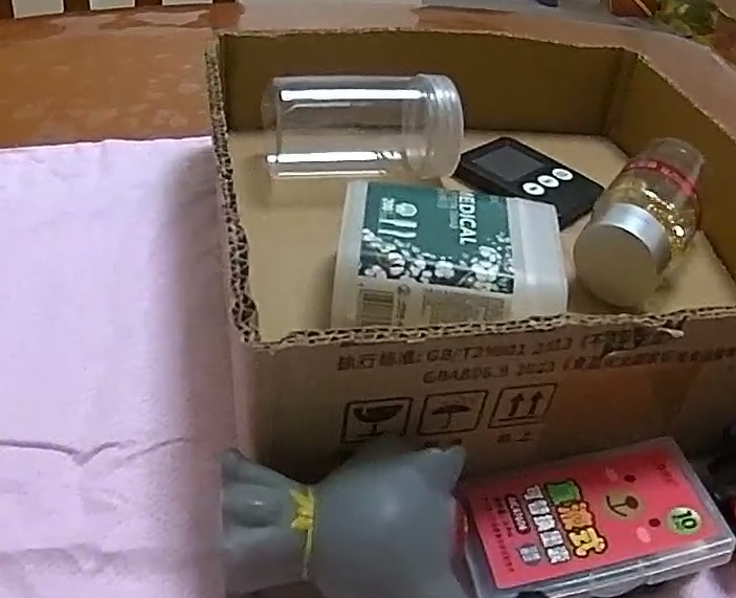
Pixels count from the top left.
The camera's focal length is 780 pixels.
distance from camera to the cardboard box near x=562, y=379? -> 23.9cm
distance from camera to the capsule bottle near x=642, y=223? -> 31.2cm
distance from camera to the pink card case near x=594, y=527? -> 23.8cm
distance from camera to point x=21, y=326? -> 30.7cm
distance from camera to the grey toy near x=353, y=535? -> 21.0cm
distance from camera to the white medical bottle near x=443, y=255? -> 27.7cm
